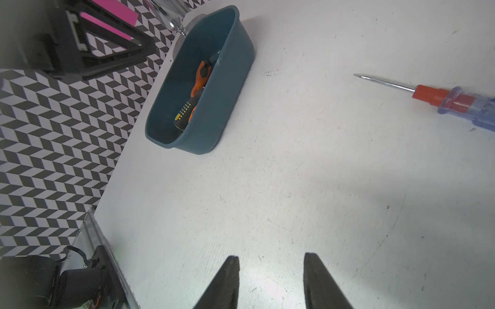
The red-collared screwdriver at x=442, y=98 — how far ahead of the fingertips along the approach axis? Roughly is fine. Say it as you would aloud. Answer: nine centimetres
What's the horizontal offset of the red-collared screwdriver at x=442, y=98 from the tool tip in this view? Roughly is fine. Say it as you would aloud. Answer: fourteen centimetres to the right
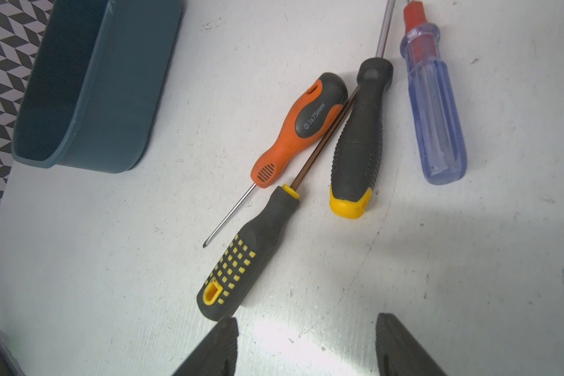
The yellow collar at x=291, y=192 — how far ahead of the fingertips along the approach axis? Roughly is fine. Say it as you would aloud. Answer: seven centimetres
What's the horizontal offset of the yellow-dotted screwdriver at x=249, y=258 from the tool tip in this view? Roughly is fine. Say it as you would aloud. Answer: three centimetres to the left
